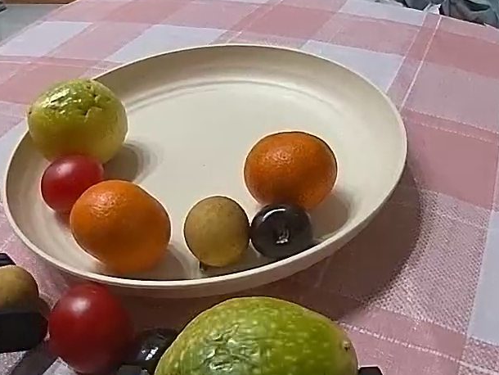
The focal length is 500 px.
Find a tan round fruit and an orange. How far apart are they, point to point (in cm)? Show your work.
Tan round fruit: pixel (218, 222), depth ≈ 19.6 cm
Orange: pixel (119, 222), depth ≈ 18.5 cm
Difference across the image ≈ 3.7 cm
Depth difference = 19.6 - 18.5 = 1.1 cm
Total distance = √(difference across the image² + depth difference²) = √(3.7² + 1.1²) = 3.9 cm
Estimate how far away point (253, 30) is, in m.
0.395
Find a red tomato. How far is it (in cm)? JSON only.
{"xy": [92, 333], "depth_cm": 16.6}
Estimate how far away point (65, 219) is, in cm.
23.3
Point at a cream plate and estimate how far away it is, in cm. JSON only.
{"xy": [200, 104], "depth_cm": 29.9}
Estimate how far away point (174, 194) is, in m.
0.246
